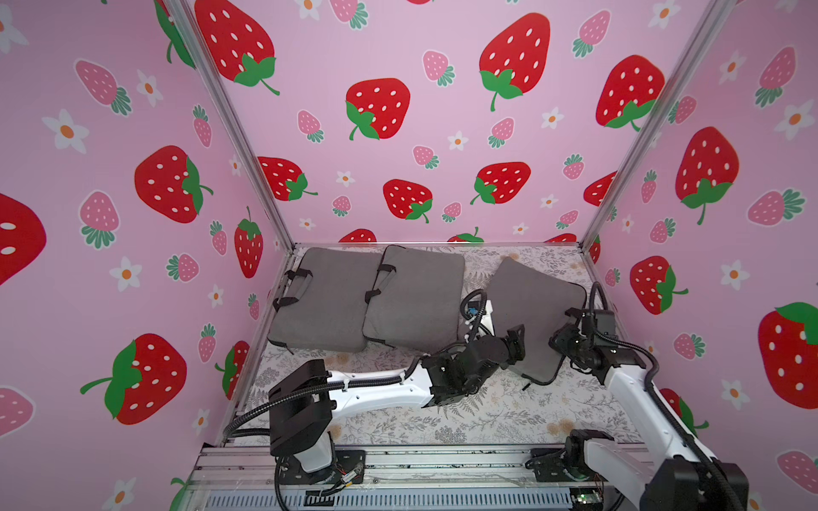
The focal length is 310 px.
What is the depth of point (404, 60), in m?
0.795
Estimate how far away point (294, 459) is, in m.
0.758
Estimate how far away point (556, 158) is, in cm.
100.4
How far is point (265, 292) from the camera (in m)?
1.128
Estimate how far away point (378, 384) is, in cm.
48.8
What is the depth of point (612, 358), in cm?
58.3
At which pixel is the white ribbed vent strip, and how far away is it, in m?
(558, 499), 0.717 m
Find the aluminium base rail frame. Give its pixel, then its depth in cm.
(213, 468), 76.5 cm
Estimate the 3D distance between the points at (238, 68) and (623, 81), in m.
1.005
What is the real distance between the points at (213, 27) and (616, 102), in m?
1.047
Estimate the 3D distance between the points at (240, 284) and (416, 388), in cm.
72.6
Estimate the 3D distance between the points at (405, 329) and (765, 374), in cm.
80.4
